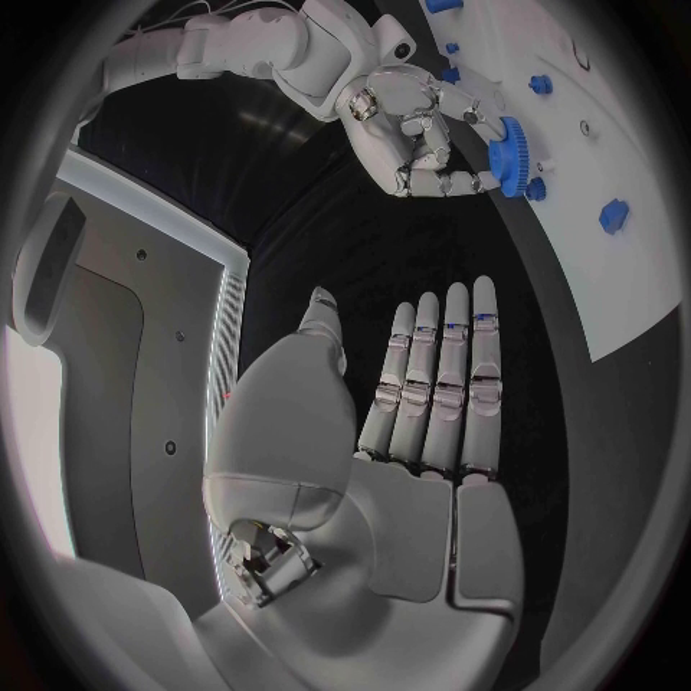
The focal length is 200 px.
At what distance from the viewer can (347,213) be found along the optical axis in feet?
2.36

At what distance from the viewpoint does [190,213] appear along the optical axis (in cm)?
105.0

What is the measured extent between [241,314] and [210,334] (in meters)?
0.26

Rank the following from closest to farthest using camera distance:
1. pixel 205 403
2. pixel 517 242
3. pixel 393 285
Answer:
pixel 517 242 → pixel 393 285 → pixel 205 403

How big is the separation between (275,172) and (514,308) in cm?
125.9

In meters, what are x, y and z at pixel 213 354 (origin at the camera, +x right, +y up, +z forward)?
(-0.944, -0.055, 1.159)

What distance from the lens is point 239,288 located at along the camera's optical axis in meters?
1.35

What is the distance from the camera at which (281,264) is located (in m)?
1.01

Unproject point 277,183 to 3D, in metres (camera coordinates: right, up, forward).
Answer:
(-0.452, 0.802, 1.008)

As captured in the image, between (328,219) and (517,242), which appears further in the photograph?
(328,219)

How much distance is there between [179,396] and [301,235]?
1104mm

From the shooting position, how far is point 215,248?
4.078ft

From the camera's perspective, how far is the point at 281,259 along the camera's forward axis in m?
1.02

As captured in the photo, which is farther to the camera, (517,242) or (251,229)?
(251,229)

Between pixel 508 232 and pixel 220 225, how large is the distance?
1713 mm

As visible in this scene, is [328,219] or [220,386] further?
[220,386]

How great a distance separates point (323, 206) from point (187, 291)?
1077 millimetres

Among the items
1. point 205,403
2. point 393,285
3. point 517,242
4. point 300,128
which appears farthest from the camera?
point 205,403

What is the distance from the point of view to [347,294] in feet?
2.13

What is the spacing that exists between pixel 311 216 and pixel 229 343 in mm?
894

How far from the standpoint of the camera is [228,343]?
1218 mm

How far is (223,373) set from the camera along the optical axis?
3.800 feet

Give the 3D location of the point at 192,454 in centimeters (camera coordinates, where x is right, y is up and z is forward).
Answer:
(-100.4, -55.8, 91.8)
